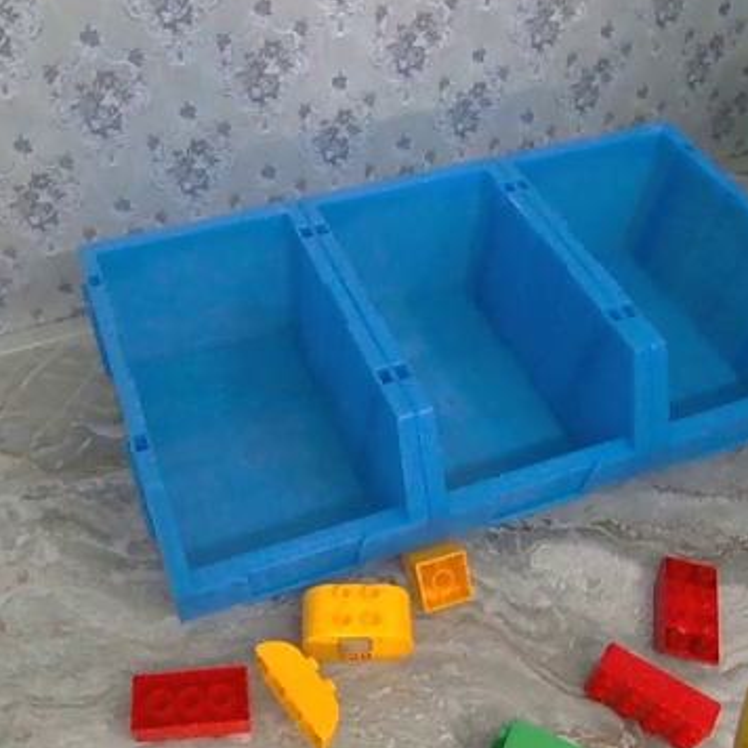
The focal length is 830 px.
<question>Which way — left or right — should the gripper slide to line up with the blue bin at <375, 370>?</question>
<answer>right</answer>
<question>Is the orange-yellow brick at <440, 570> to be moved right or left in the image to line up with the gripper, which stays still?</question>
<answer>left</answer>
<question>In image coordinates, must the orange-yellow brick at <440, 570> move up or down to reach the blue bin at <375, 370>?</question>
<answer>up</answer>
